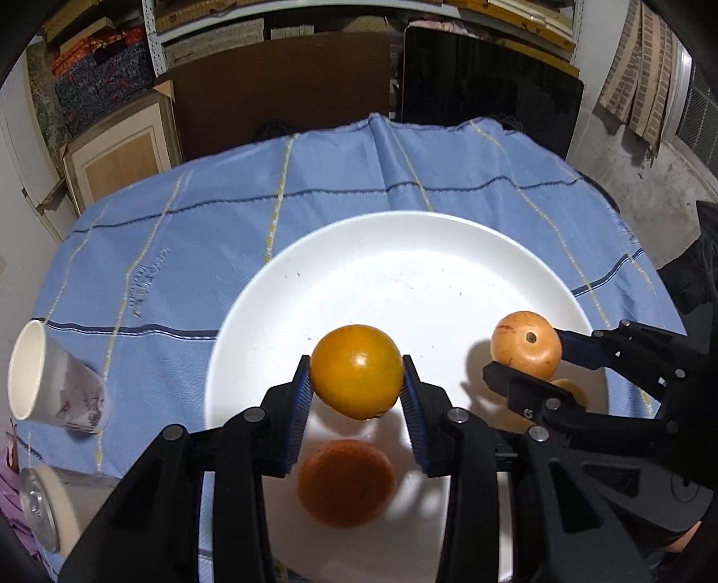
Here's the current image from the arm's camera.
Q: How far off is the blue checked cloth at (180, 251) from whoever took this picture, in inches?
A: 9.2 inches
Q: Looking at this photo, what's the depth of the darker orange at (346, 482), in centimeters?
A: 9.7 centimeters
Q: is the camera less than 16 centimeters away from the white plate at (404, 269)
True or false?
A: False
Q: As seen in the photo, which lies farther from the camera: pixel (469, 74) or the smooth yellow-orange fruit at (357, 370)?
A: Pixel (469, 74)
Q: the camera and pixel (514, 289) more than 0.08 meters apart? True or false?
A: True
